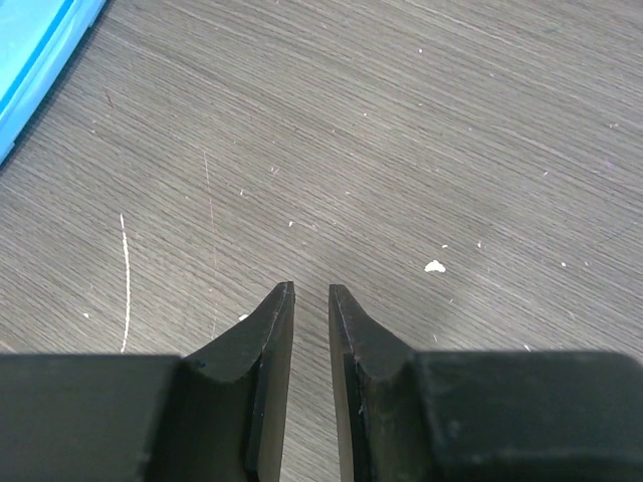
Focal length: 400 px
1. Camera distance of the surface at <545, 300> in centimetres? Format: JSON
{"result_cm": 20.6}
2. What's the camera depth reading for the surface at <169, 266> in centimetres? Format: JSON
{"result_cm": 22.5}
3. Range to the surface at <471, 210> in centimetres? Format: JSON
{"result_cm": 21.7}
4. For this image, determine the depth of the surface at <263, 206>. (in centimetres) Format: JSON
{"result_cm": 22.7}
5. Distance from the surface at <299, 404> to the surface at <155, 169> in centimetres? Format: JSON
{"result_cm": 15.9}
